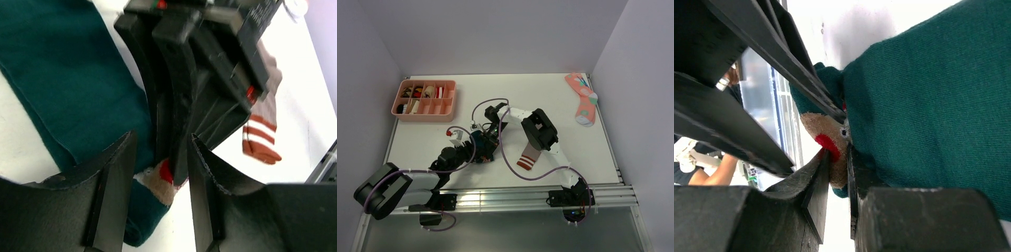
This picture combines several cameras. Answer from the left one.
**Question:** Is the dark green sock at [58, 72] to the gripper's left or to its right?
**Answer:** left

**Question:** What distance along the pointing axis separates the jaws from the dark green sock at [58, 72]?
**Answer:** about 0.042m

